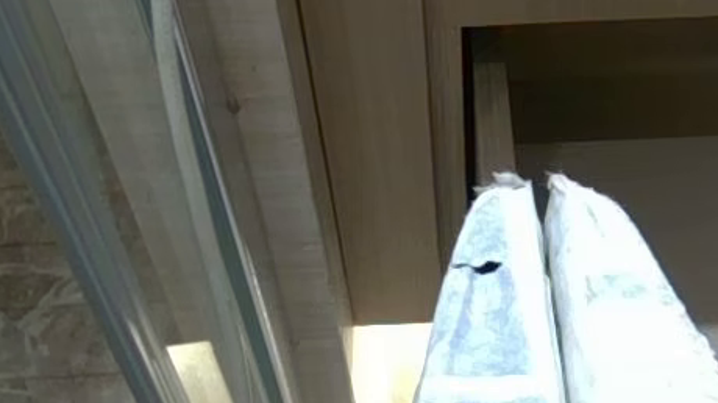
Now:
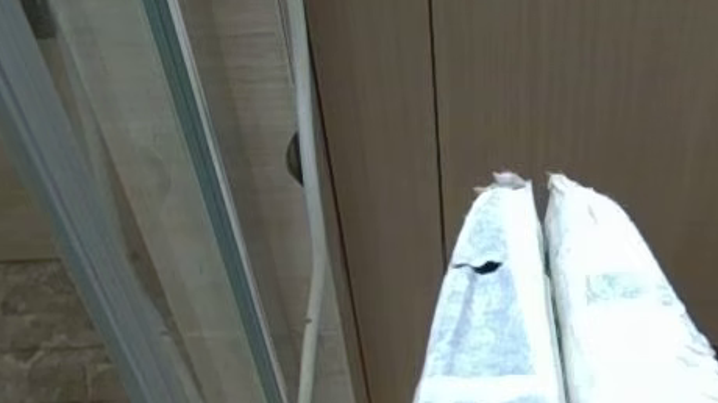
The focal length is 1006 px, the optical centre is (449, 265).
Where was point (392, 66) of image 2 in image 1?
out of view
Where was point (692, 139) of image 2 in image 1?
out of view
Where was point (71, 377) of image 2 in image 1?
out of view
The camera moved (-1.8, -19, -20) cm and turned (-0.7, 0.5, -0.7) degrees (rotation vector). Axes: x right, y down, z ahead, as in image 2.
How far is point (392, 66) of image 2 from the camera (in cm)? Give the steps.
Same point in image 1: out of view, so can't triangulate
Depth by eye ~ 49.5 cm
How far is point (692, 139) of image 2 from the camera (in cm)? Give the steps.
Same point in image 1: out of view, so can't triangulate
Depth by eye ~ 54.0 cm
